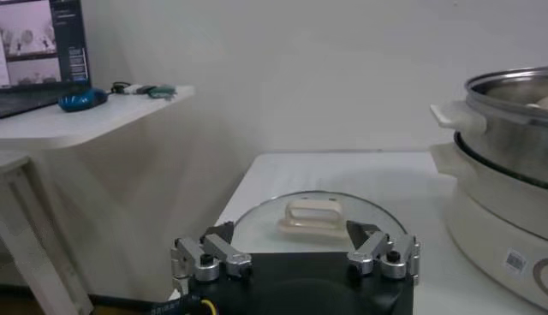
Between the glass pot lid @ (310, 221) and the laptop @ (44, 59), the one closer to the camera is the glass pot lid.
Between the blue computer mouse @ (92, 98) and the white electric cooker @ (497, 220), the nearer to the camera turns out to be the white electric cooker.
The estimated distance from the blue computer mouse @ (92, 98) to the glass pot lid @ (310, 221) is 44 cm.
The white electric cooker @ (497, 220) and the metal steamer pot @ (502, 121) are 11 cm apart.
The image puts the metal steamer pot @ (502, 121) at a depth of 29 cm.
